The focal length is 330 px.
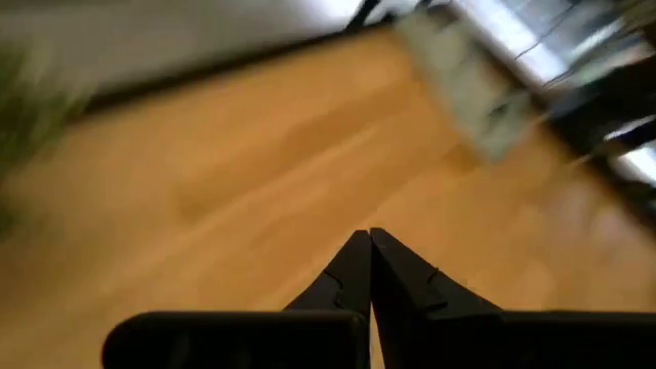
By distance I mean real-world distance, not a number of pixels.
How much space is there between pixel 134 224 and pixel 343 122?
259mm

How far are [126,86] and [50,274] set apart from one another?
188mm

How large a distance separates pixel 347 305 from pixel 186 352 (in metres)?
0.031

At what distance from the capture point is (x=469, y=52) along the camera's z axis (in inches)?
24.20

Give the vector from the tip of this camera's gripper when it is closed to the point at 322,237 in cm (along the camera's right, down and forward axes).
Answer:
(-1.9, 3.2, 23.3)

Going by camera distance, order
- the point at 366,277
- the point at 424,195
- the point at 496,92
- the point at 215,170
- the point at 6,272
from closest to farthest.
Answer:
1. the point at 366,277
2. the point at 6,272
3. the point at 215,170
4. the point at 424,195
5. the point at 496,92

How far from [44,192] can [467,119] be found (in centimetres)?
53.6

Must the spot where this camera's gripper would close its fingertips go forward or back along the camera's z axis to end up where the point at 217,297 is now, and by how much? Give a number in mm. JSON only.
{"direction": "forward", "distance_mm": 171}

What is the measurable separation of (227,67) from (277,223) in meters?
0.201

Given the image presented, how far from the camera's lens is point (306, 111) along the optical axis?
408mm

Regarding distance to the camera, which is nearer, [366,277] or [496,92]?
[366,277]

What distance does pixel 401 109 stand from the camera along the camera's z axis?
481 mm

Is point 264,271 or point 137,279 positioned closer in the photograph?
point 137,279

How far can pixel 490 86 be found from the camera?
594 mm

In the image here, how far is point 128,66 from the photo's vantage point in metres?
0.343

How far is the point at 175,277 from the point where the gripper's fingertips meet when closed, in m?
0.223

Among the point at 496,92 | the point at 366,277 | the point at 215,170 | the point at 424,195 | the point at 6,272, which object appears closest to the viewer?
the point at 366,277

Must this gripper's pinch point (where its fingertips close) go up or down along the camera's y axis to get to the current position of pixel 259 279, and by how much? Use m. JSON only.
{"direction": "down", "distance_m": 0.064}

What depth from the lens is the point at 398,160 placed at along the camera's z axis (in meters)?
0.433

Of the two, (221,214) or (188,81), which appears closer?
(221,214)

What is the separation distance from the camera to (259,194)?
0.337 meters

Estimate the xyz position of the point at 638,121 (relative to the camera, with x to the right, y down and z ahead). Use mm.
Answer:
(526, -114, 562)

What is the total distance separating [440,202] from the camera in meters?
0.428

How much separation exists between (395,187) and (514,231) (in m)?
0.195

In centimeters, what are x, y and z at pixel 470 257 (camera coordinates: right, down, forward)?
(17.4, 8.6, 41.0)

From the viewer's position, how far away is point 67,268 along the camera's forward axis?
0.249m

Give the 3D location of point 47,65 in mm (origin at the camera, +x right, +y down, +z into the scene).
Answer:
(-269, -117, 312)
